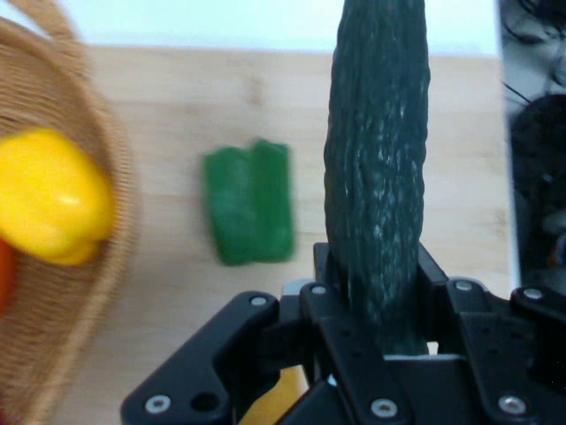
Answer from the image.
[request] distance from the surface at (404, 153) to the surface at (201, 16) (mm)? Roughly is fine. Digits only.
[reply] 303
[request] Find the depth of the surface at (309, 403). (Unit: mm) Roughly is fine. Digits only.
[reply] 104
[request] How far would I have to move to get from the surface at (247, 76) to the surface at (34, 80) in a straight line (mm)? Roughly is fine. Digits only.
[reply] 150
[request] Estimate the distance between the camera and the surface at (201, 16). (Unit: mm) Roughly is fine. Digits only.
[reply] 417
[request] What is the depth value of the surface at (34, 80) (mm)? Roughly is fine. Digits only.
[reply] 377
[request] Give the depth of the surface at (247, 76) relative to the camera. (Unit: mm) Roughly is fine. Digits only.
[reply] 406
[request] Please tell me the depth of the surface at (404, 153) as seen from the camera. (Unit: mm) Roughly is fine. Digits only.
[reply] 164
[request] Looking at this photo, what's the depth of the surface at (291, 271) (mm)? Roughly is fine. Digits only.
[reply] 374
